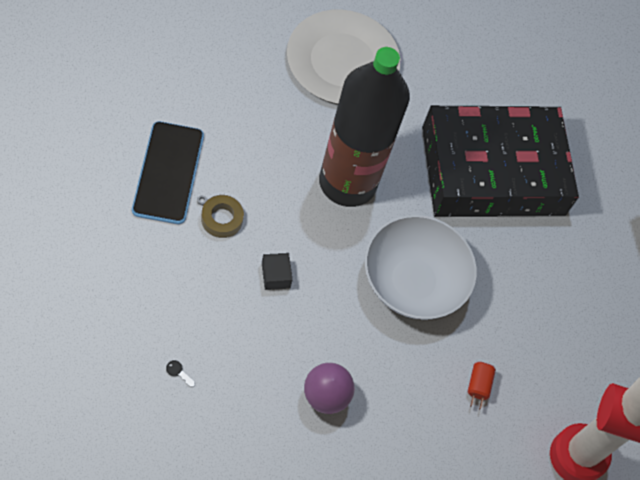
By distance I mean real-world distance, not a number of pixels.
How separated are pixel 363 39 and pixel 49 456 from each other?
0.795 metres

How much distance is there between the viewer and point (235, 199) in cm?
156.4

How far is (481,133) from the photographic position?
63.70 inches

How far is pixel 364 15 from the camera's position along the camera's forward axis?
1745 mm

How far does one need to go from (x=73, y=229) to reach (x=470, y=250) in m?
0.553

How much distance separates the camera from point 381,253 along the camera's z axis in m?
1.559

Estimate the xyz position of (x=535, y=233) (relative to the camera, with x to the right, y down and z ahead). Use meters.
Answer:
(0.317, -0.010, 1.627)

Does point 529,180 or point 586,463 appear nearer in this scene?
point 586,463

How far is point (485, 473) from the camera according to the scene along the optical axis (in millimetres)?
1455

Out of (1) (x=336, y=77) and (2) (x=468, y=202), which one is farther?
(1) (x=336, y=77)

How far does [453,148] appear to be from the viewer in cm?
160.0

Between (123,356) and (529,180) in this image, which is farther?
(529,180)

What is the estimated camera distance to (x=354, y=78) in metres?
1.396

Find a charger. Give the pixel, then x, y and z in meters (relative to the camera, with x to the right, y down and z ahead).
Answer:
(481,381), at (0.217, 0.190, 1.486)

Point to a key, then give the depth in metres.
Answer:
(178, 371), 1.458 metres

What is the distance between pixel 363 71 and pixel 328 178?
0.744ft

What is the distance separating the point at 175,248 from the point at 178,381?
0.194 m

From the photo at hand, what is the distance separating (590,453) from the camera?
4.585 ft

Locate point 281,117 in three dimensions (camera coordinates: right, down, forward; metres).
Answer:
(-0.058, -0.184, 1.657)
